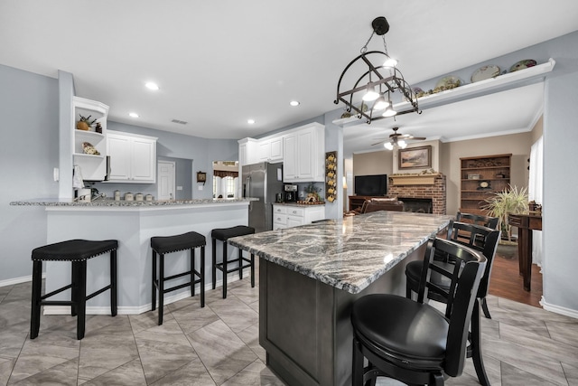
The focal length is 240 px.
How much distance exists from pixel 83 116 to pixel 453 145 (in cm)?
817

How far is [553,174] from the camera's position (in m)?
2.22

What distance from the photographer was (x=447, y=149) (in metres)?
6.67

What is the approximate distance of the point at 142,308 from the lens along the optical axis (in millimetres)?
2211

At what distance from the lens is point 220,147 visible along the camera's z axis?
6.38 meters

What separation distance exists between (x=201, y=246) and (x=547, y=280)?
3332mm

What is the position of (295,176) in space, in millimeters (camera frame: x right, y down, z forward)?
(137, -330, 4766)

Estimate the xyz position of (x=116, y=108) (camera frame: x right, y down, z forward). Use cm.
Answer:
(-300, -146, 408)

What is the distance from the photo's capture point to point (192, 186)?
19.7ft

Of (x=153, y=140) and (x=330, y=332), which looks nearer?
(x=330, y=332)

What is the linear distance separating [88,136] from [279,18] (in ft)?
9.70

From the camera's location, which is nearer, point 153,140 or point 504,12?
point 504,12

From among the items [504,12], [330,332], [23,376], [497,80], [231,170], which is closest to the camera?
[330,332]

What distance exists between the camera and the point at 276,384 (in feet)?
4.56

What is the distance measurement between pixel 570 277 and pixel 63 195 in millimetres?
5319

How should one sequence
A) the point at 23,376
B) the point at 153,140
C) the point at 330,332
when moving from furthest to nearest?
the point at 153,140
the point at 23,376
the point at 330,332

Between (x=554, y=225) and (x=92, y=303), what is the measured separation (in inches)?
173

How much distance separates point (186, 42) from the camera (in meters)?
2.31

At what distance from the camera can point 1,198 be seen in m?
2.73

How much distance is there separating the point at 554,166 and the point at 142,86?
4.81m

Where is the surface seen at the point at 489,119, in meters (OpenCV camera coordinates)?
(4.15, -1.51, 4.86)

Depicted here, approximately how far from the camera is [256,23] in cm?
205

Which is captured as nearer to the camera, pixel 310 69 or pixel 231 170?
pixel 310 69
